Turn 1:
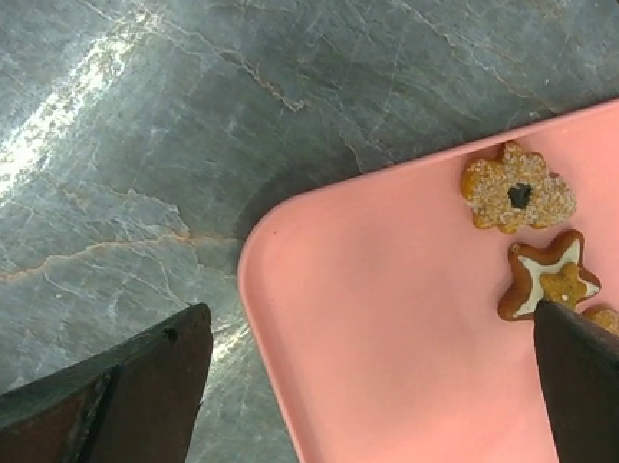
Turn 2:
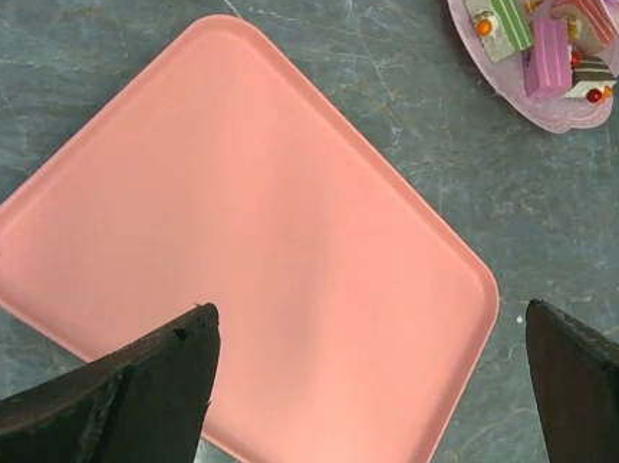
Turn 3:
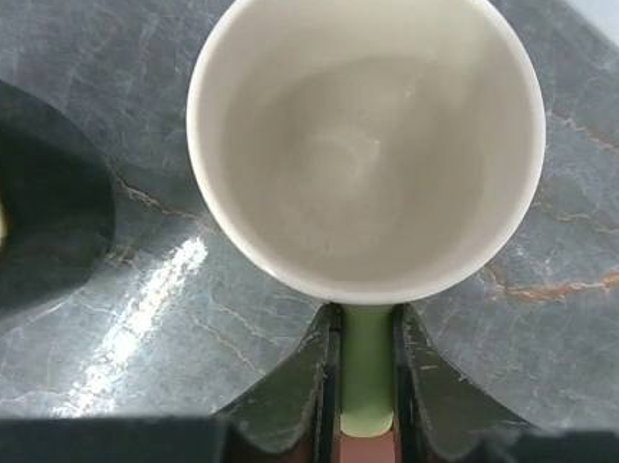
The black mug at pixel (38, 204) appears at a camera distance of fourteen centimetres.
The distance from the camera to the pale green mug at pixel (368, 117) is twenty centimetres.
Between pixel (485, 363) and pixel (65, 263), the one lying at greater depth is pixel (485, 363).
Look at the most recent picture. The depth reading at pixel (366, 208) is twenty-one centimetres.
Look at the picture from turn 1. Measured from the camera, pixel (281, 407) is twenty-three centimetres away.
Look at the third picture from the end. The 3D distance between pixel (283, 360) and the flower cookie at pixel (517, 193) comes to twelve centimetres.
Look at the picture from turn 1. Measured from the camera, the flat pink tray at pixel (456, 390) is twenty-six centimetres away.
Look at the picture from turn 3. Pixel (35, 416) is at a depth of twenty-four centimetres.
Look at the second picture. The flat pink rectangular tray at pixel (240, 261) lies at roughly thirty-six centimetres from the camera.
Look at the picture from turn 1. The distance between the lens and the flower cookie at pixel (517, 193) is twenty-three centimetres.
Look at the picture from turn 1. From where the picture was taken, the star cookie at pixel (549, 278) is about twenty-four centimetres away.
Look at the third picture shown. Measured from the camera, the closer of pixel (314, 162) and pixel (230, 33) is pixel (230, 33).
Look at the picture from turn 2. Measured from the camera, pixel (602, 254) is fifty-four centimetres away.
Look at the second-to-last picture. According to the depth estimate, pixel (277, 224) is thirty-seven centimetres from the camera.
